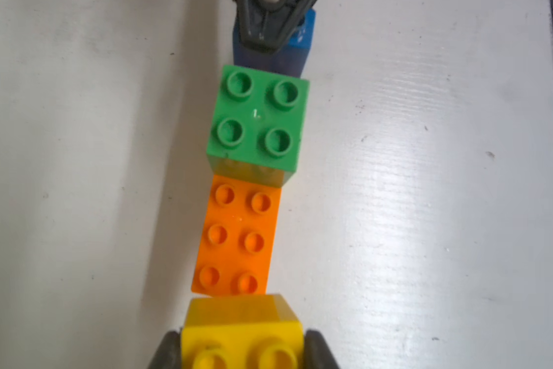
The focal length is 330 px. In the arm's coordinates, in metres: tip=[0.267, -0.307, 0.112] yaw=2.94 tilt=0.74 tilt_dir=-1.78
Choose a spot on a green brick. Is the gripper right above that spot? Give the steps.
Green brick: at (253, 149)
Spot straight below the gripper: (244, 348)
Offset right in the picture ≈ 0.004 m
Offset up in the picture ≈ 0.057 m
Picture right, in the arm's axes = (cos(yaw), sin(yaw)) = (cos(2.94), sin(2.94)) = (-0.980, 0.200)
Picture up, in the arm's axes = (-sin(yaw), cos(yaw)) = (-0.200, -0.980)
Move = offset right × picture right + offset up × picture up = 0.004 × (-0.980, 0.200) + 0.057 × (-0.200, -0.980) = (-0.015, -0.055) m
Target = tip + move = (0.267, -0.307) + (-0.015, -0.055) = (0.252, -0.362) m
Length of the move = √((-0.015)² + (-0.055)²) = 0.057 m
Lined up (within 0.02 m)? 0.057 ≥ 0.02, so no
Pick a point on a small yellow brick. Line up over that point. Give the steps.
Small yellow brick: at (243, 334)
Spot straight below the gripper: (244, 348)
Offset right in the picture ≈ 0.000 m
Offset up in the picture ≈ 0.005 m
Picture right, in the arm's axes = (cos(yaw), sin(yaw)) = (cos(2.94), sin(2.94)) = (-0.980, 0.200)
Picture up, in the arm's axes = (-sin(yaw), cos(yaw)) = (-0.200, -0.980)
Move = offset right × picture right + offset up × picture up = 0.000 × (-0.980, 0.200) + 0.005 × (-0.200, -0.980) = (-0.001, -0.005) m
Target = tip + move = (0.267, -0.307) + (-0.001, -0.005) = (0.266, -0.312) m
Length of the move = √((-0.001)² + (-0.005)²) = 0.005 m
Lined up before moving (within 0.02 m)? 0.005 < 0.02, so yes
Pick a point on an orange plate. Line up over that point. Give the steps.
Orange plate: at (236, 242)
Spot straight below the gripper: (244, 348)
Offset right in the picture ≈ -0.002 m
Offset up in the picture ≈ 0.029 m
Picture right, in the arm's axes = (cos(yaw), sin(yaw)) = (cos(2.94), sin(2.94)) = (-0.980, 0.200)
Picture up, in the arm's axes = (-sin(yaw), cos(yaw)) = (-0.200, -0.980)
Move = offset right × picture right + offset up × picture up = -0.002 × (-0.980, 0.200) + 0.029 × (-0.200, -0.980) = (-0.004, -0.029) m
Target = tip + move = (0.267, -0.307) + (-0.004, -0.029) = (0.263, -0.336) m
Length of the move = √((-0.004)² + (-0.029)²) = 0.029 m
Lined up before moving (within 0.02 m)? 0.029 ≥ 0.02, so no
